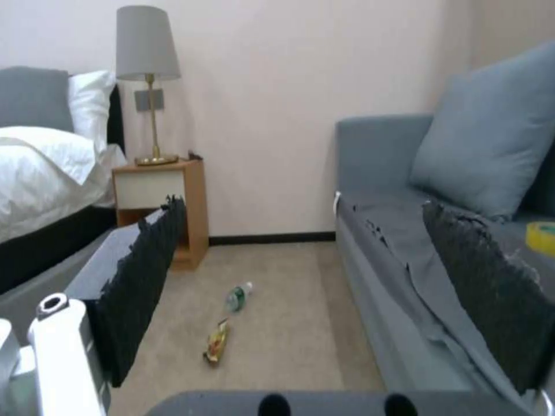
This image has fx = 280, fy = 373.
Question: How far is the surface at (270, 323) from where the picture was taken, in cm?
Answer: 110.6

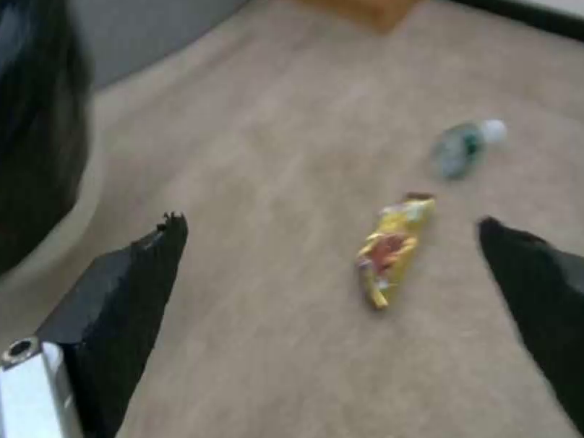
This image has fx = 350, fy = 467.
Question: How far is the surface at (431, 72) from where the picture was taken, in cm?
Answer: 85.7

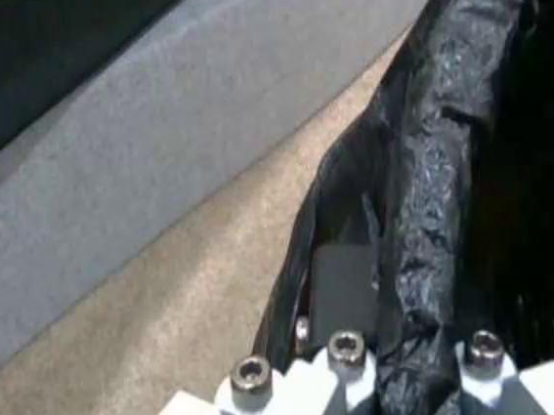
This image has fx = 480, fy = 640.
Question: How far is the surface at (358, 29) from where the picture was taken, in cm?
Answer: 61.9

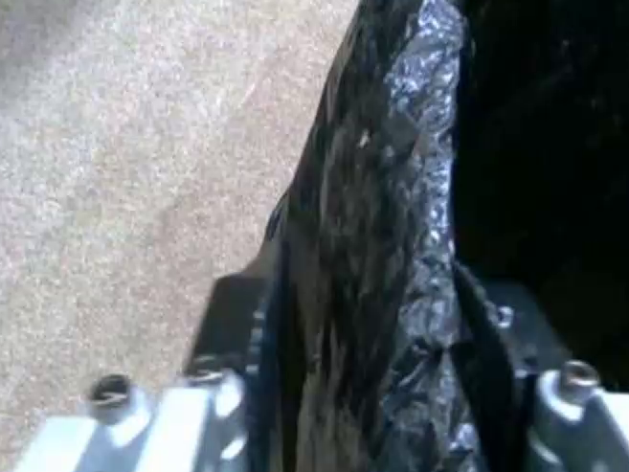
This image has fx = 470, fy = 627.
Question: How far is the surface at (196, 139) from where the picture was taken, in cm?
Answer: 36.2

